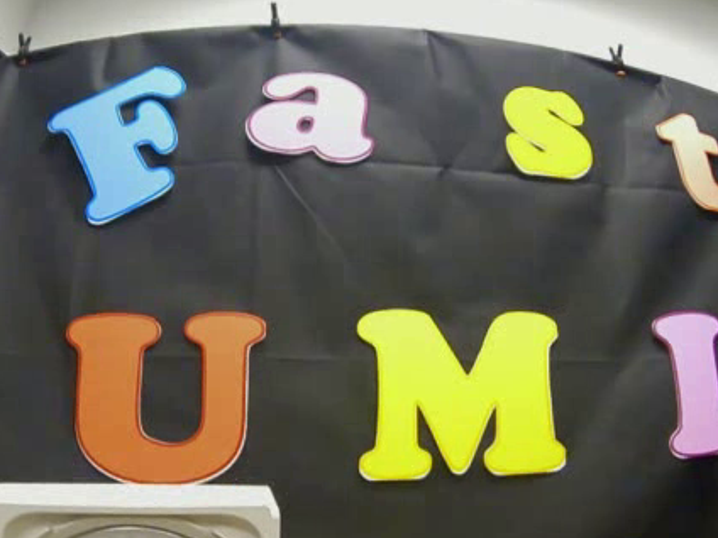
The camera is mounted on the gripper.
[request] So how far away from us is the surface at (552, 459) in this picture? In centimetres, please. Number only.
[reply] 75.3
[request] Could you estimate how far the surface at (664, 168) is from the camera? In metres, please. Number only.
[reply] 0.950
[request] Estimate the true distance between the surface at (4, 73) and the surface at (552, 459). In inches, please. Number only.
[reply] 50.7
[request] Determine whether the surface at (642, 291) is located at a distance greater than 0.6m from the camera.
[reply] Yes.
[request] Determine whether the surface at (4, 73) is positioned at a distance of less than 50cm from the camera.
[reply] No.
